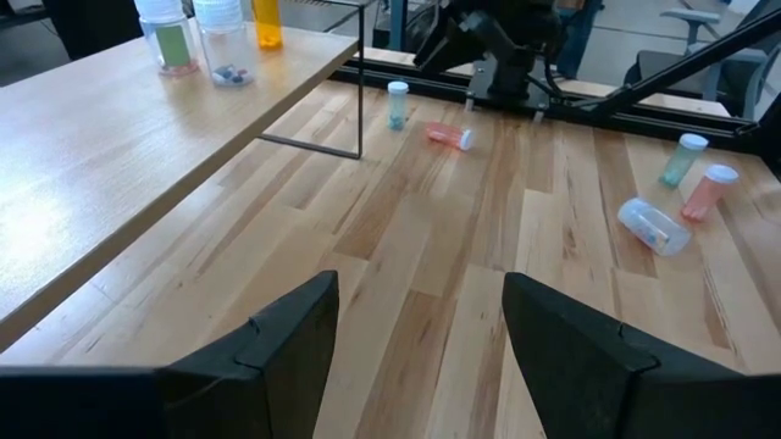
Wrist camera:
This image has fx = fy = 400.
Looking at the pink bottle at 720,177 and the orange bottle at 270,35, the one closer to the robot's fingers is the orange bottle.
